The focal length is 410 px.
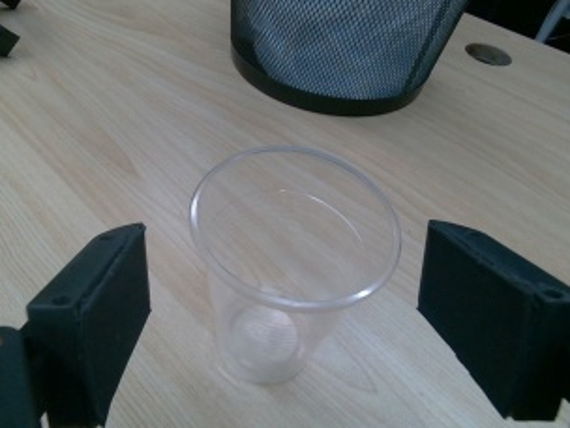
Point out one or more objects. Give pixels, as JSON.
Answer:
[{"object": "clear plastic cup", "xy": [287, 265]}]

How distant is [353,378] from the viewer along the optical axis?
0.657 feet

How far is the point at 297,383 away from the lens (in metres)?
0.193

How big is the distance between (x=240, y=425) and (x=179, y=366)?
0.127 feet

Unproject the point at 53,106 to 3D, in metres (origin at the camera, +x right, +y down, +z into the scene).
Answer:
(-0.178, -0.083, 0.298)

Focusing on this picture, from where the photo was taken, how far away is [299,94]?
0.334 metres

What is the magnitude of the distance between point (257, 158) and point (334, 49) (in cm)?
18.2

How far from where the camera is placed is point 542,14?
1.831 m

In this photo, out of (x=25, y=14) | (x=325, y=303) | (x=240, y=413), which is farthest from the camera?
(x=25, y=14)

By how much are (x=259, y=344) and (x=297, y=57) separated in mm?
229

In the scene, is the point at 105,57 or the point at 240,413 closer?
the point at 240,413

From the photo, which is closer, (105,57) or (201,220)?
(201,220)

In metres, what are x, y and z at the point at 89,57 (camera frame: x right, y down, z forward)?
(-0.174, -0.139, 0.348)

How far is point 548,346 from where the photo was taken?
0.071m

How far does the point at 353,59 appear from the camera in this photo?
308 mm

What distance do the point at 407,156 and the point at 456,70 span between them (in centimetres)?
16.5

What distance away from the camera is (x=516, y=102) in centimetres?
40.1

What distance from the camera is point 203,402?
18.0 cm
